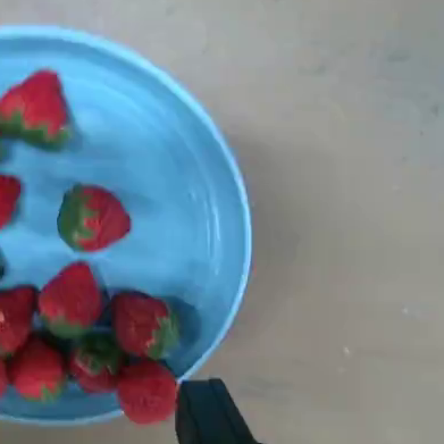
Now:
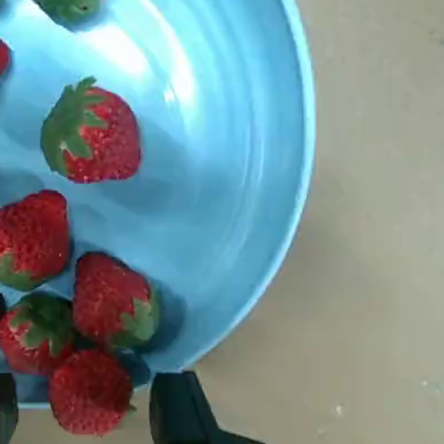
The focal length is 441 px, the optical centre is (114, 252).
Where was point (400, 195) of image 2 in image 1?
[326, 181]
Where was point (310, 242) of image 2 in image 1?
[274, 235]
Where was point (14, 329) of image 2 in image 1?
[80, 365]
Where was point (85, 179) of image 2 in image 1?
[97, 248]
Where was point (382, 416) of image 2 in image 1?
[384, 345]
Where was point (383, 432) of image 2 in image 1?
[390, 357]
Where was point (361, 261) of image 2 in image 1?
[318, 236]
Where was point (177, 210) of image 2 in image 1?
[168, 245]
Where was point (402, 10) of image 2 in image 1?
[274, 63]
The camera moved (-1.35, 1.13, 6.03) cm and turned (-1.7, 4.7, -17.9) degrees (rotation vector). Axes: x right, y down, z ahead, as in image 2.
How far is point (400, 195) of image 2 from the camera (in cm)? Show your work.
Match in image 1: (326, 181)
Lens distortion: small
Without the rotation = (326, 181) rotated by (1.7, -4.7, 17.9) degrees = (297, 232)
Shift in x = 297 - 400 = -103 px
Pixels from centre = 297 - 114 = 183 px
Depth = (focal length × move right - pixels from centre × move ahead) / shift = (441 × (-1.35) - 183 × 6.03) / (-103) = (-595.35 - 1103.49) / (-103) = -1698.84 / (-103) = 16.5 cm
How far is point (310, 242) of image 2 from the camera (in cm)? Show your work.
Match in image 1: (274, 235)
Lens distortion: small
Without the rotation = (274, 235) rotated by (1.7, -4.7, 17.9) degrees = (234, 266)
Shift in x = 234 - 310 = -76 px
Pixels from centre = 234 - 114 = 120 px
Depth = (focal length × move right - pixels from centre × move ahead) / shift = (441 × (-1.35) - 120 × 6.03) / (-76) = (-595.35 - 723.6) / (-76) = -1318.95 / (-76) = 17.4 cm
